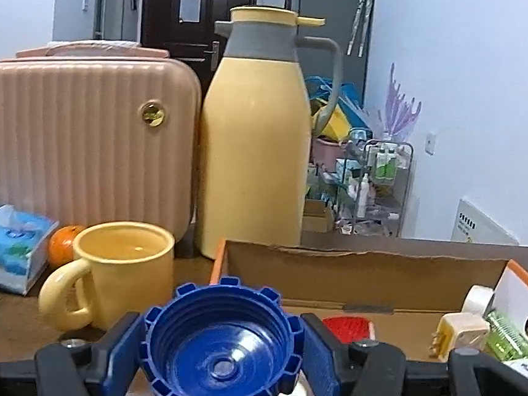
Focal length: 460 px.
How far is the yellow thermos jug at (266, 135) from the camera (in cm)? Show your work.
True size: about 13.5 cm
Edge pixels: (200, 125), (310, 143)
Apparent size = sqrt((310 - 200)^2 + (143 - 125)^2) = 111 px
Depth = focal length * true size / apparent size = 460 * 13.5 / 111 = 55.9 cm
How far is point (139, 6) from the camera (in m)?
4.375
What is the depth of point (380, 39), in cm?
263.6
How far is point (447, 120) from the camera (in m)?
1.702
